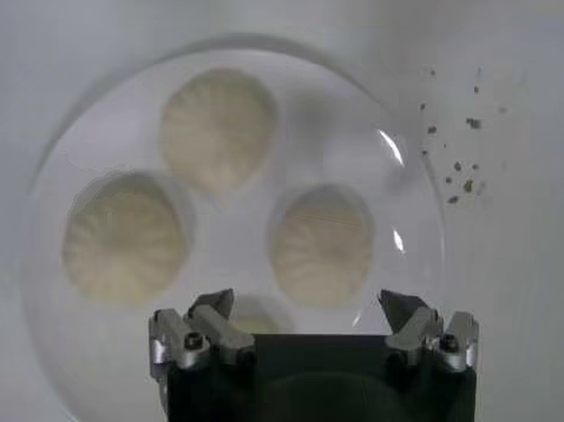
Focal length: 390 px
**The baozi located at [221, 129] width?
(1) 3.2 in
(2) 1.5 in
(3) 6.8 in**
(1)

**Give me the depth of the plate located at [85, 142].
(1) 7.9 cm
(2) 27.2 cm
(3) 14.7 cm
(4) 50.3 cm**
(2)

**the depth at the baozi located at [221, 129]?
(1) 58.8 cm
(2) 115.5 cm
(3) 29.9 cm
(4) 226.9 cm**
(3)

